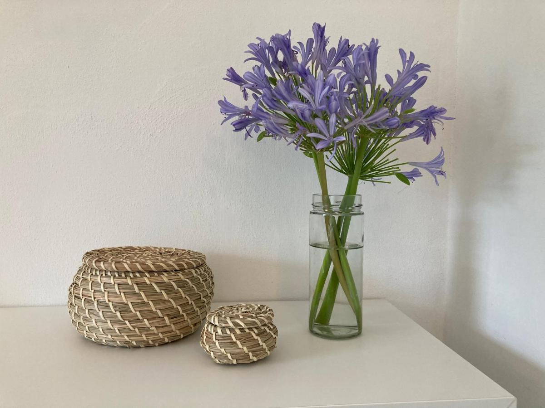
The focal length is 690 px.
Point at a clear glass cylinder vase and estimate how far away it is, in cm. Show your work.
Position in the image: (335, 266)
Endpoints: (334, 337), (337, 195)
Apparent size = √((337 − 334)² + (337 − 195)²) = 142 px
Physical size ≈ 17.8 cm
Distance = focal length × physical size ÷ apparent size = 690 × 17.8 ÷ 142 = 86.5 cm
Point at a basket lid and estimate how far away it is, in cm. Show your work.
Position in the image: (142, 259)
Endpoints: (82, 259), (205, 259)
Apparent size = 205 − 82 = 123 px
Physical size ≈ 15.0 cm
Distance = focal length × physical size ÷ apparent size = 690 × 15.0 ÷ 123 = 84.1 cm
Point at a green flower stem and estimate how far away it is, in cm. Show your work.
Position in the image: (344, 234)
Endpoints: (324, 323), (362, 141)
Apparent size = √((362 − 324)² + (323 − 141)²) = 186 px
Physical size ≈ 23.2 cm
Distance = focal length × physical size ÷ apparent size = 690 × 23.2 ÷ 186 = 86.1 cm
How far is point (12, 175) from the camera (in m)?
0.960
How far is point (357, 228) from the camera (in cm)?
86.0
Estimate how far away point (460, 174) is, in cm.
100.6
